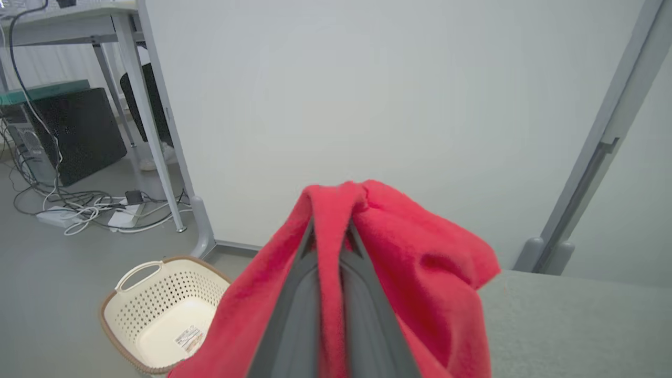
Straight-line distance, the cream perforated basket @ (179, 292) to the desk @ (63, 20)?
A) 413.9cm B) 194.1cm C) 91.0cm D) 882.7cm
C
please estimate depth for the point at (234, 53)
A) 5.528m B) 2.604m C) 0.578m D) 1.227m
C
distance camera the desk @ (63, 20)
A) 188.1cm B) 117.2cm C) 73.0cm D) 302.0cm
C
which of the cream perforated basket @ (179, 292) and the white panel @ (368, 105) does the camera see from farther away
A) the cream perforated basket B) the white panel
A
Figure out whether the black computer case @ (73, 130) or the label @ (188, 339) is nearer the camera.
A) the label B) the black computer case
A
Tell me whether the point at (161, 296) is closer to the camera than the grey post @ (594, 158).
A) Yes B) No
B
